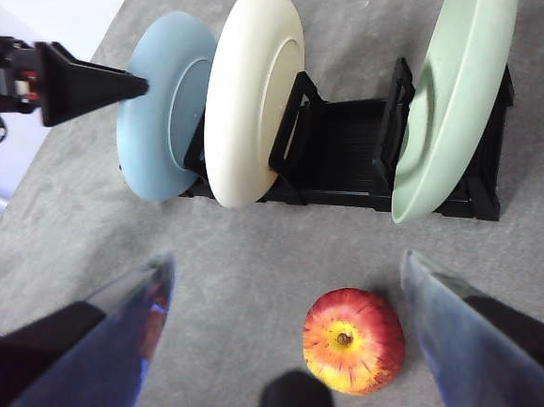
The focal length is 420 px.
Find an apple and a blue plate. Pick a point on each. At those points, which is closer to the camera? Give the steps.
Apple: at (354, 346), depth ≈ 28.3 cm
Blue plate: at (173, 54), depth ≈ 40.6 cm
Depths: 28.3 < 40.6
Closer to the camera: apple
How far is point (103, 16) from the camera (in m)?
1.18
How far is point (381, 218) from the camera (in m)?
0.38
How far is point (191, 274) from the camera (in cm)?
47.1
